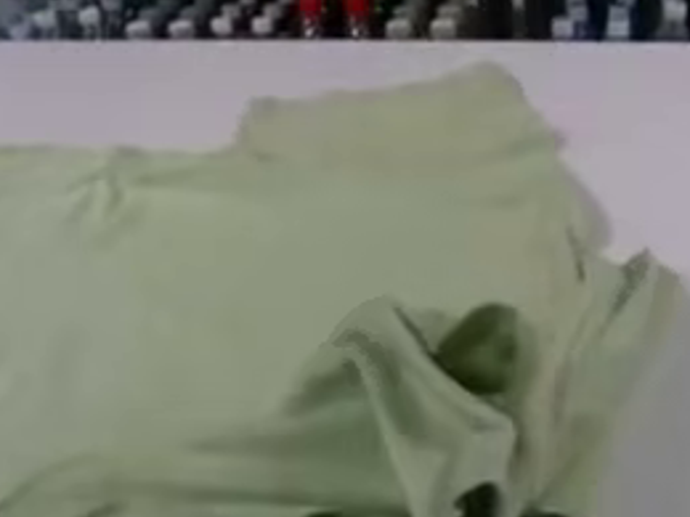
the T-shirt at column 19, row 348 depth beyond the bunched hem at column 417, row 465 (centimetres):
13.4
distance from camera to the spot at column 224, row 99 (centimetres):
61.1
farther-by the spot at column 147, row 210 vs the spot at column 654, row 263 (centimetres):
12.6
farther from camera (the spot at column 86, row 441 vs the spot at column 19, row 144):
spot at column 19, row 144
